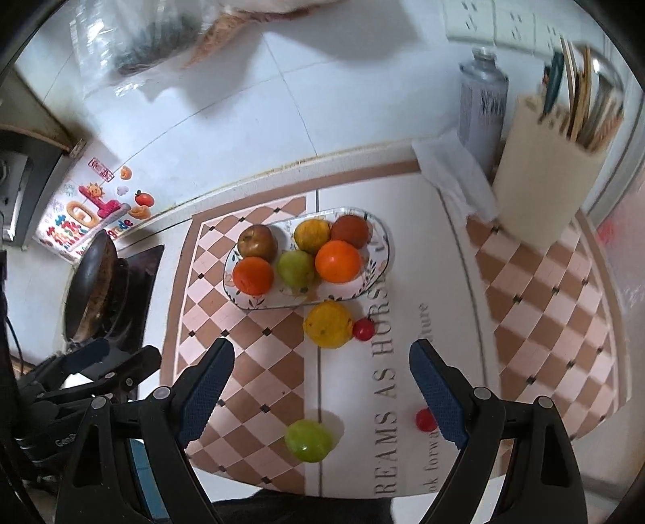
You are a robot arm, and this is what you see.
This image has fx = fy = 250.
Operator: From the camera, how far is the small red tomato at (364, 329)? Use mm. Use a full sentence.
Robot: The range from the camera to the small red tomato at (364, 329) is 312 millimeters.
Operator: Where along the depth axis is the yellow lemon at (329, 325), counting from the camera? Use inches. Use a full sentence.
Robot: The yellow lemon at (329, 325) has a depth from the camera of 11.5 inches.
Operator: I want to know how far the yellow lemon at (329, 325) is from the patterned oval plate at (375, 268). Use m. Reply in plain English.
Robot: Straight-line distance, the yellow lemon at (329, 325) to the patterned oval plate at (375, 268): 0.112 meters.
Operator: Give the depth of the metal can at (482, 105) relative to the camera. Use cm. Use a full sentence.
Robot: From where the picture was taken, the metal can at (482, 105) is about 24.0 centimeters away.
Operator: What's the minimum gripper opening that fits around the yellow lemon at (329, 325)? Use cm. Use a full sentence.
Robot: The width across the yellow lemon at (329, 325) works out to 5.9 centimeters.
